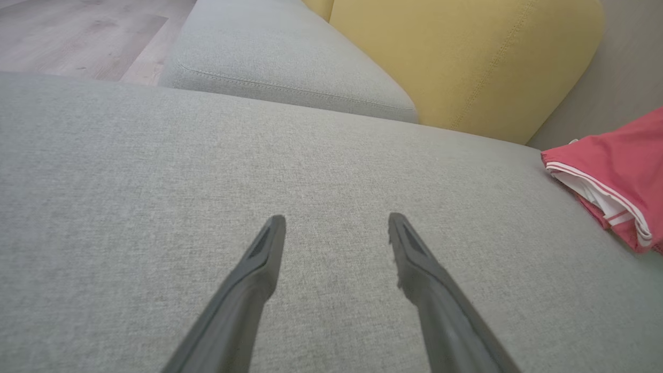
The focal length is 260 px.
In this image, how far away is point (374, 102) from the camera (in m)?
0.574

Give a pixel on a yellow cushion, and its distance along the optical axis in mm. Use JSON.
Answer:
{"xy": [463, 60], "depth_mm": 583}

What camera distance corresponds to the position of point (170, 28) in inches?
65.69

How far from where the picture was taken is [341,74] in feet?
1.899

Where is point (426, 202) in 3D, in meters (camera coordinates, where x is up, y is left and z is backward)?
(-0.015, -0.085, -0.231)

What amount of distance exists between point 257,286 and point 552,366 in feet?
0.634

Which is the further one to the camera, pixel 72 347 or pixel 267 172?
pixel 267 172

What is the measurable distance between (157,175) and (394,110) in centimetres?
52.6

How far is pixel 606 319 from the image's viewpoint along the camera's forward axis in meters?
0.189

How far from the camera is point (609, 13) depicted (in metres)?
0.568

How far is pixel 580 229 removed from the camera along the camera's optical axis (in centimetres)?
28.1

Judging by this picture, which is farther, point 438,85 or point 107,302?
point 438,85

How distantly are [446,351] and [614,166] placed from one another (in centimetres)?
44.6

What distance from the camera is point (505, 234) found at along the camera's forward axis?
22.8cm

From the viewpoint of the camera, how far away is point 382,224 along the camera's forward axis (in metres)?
0.195

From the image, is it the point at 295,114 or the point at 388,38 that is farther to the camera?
the point at 388,38

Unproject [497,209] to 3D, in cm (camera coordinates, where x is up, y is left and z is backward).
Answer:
(-2.3, -16.6, -25.5)

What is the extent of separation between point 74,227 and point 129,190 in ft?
0.116
